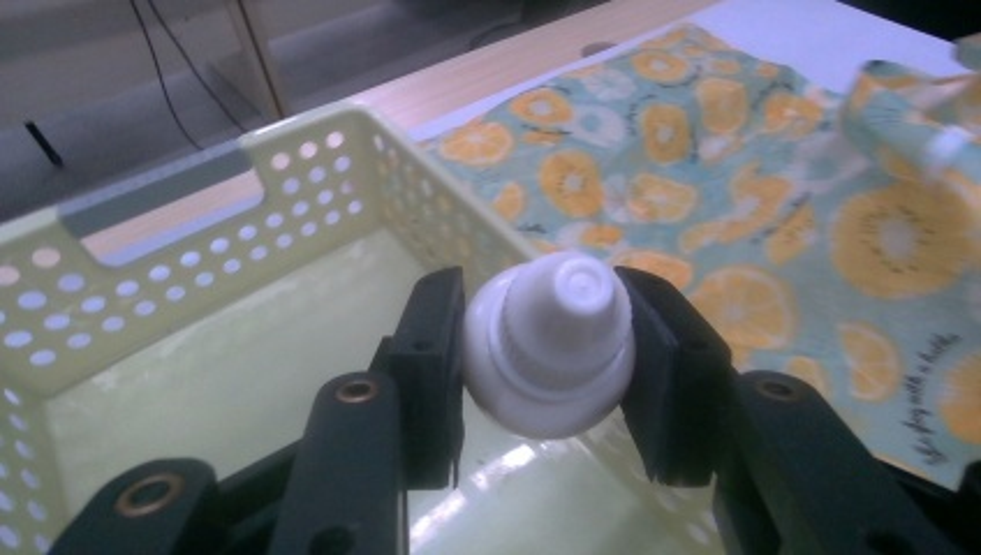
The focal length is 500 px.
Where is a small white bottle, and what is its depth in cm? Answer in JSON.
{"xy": [551, 348], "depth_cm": 7.8}
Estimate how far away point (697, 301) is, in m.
0.277
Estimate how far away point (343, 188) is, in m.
0.286
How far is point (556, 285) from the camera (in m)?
0.074
